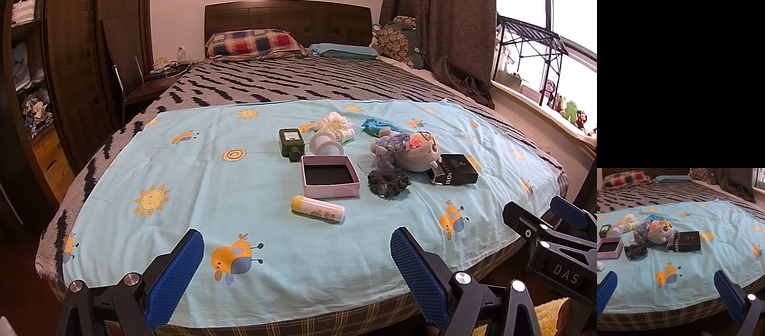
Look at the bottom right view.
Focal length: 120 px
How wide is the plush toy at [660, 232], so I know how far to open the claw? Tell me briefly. From the image, the width of the plush toy at [660, 232] is estimated at 6.6 cm.
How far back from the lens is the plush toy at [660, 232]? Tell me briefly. The plush toy at [660, 232] appears at a camera distance of 30.4 cm.
